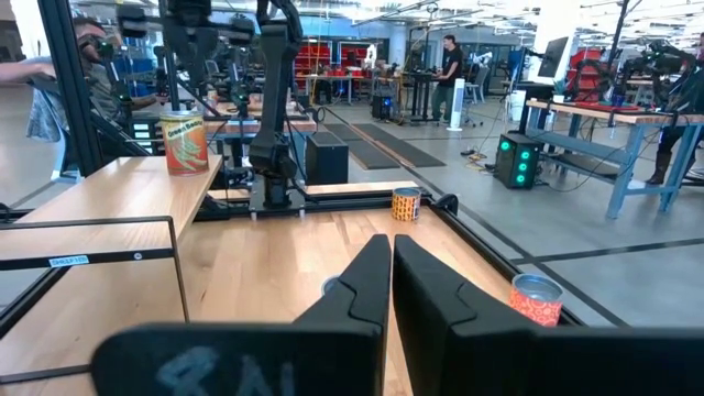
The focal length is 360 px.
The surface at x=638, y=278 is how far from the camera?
2173 millimeters.
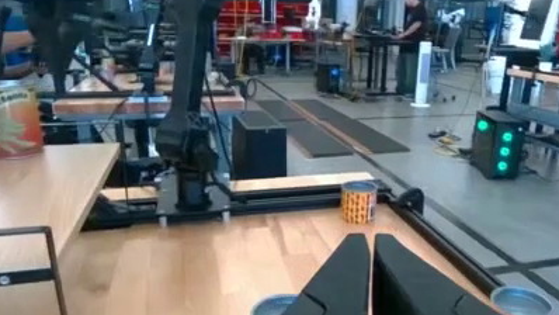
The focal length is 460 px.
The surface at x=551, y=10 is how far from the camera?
3475 millimeters.
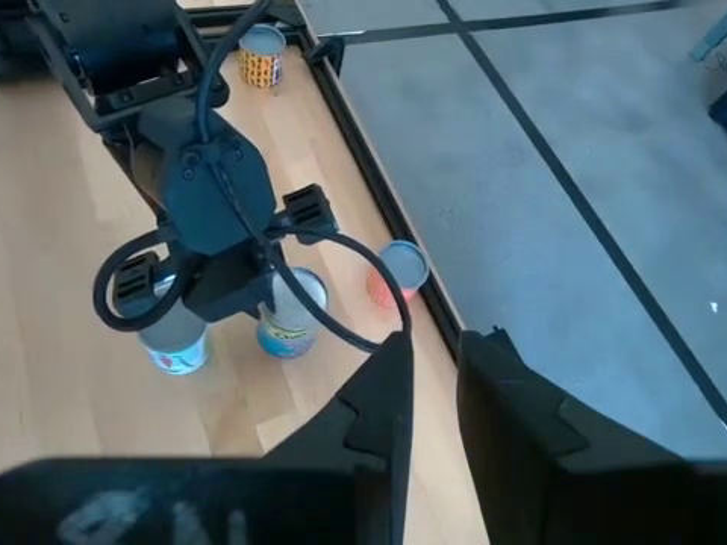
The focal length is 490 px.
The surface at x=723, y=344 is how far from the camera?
1783 millimeters.
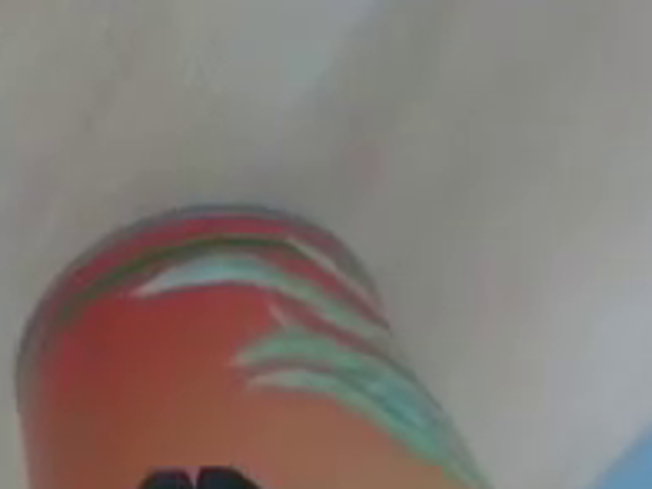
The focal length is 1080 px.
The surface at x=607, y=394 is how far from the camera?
227 millimeters.
